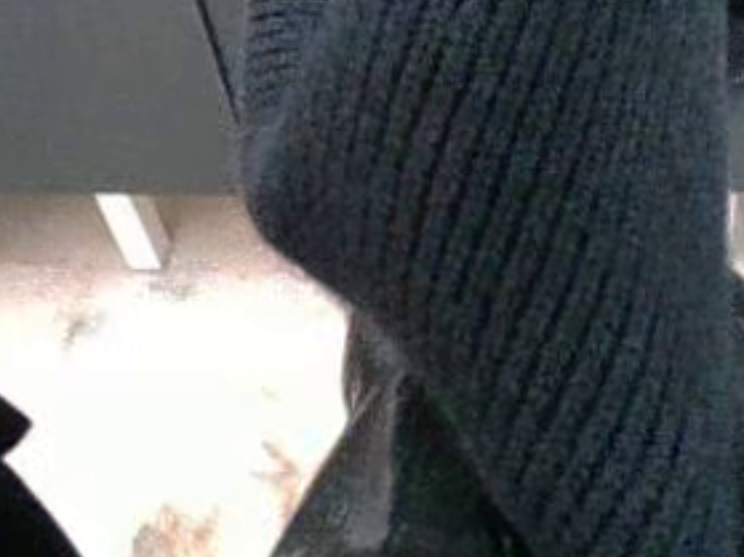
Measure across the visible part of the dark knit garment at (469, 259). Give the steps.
True span ≈ 2.4 cm
Edges: (300, 261), (724, 257)
Apparent span = √((724 - 300)² + (261 - 257)²) = 424 px
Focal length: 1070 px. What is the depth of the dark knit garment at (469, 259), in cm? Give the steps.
Depth = focal length · true span / apparent span = 1070 · 2.4 / 424 = 6.1 cm
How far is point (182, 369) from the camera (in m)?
1.16
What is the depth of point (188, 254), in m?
1.29
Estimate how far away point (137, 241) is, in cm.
118.5
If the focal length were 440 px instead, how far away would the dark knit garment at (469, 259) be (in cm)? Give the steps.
Depth = focal length · true span / apparent span = 440 · 2.4 / 424 = 2.5 cm
